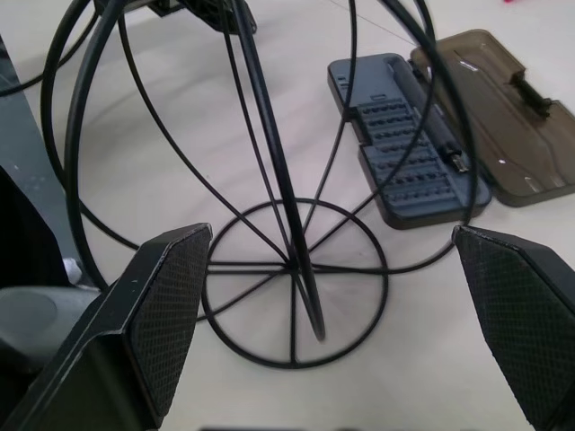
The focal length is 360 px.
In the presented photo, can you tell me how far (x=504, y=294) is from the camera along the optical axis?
0.256 feet

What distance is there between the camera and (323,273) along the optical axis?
24.2 cm

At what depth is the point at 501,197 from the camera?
0.26 m

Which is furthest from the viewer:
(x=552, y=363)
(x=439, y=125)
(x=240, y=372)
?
(x=439, y=125)

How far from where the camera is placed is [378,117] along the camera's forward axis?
1.023 ft

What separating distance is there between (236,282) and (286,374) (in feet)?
0.23

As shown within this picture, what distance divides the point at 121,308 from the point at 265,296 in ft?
0.59

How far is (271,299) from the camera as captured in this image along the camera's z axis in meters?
0.23

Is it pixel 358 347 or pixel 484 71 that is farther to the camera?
pixel 484 71

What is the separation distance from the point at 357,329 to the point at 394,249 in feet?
0.22

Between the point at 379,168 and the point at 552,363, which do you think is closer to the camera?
the point at 552,363

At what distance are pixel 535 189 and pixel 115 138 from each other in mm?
359

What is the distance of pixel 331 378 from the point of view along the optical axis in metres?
0.20

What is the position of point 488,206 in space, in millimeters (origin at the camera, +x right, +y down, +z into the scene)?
(155, -8, 267)

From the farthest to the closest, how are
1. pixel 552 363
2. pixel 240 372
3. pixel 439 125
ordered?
1. pixel 439 125
2. pixel 240 372
3. pixel 552 363

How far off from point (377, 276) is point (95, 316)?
0.669ft

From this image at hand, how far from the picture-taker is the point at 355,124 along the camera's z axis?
1.035ft

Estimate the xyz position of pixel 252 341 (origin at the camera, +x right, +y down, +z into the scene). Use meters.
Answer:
(-0.019, 0.077, 0.217)

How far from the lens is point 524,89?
1.007 feet

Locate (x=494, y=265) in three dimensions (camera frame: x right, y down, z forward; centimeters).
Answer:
(4.9, 1.2, 8.2)

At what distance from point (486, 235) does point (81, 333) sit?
0.293 feet

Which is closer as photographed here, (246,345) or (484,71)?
(246,345)

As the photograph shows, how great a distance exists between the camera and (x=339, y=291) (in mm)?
234
